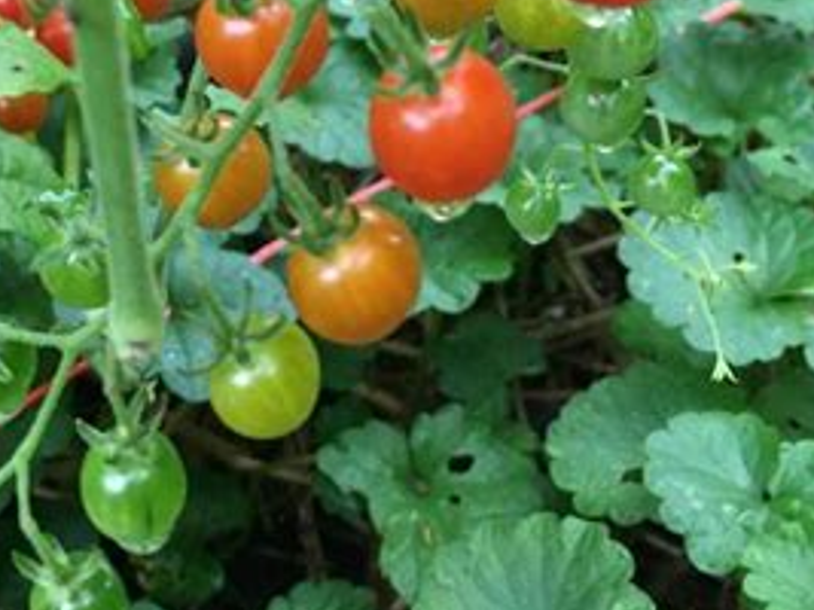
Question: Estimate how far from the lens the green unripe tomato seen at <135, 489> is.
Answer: ~29.4 cm

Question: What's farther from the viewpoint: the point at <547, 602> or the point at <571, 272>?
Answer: the point at <571, 272>

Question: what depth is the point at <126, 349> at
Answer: ~28.9 cm

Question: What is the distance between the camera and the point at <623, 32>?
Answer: ~30.7 cm

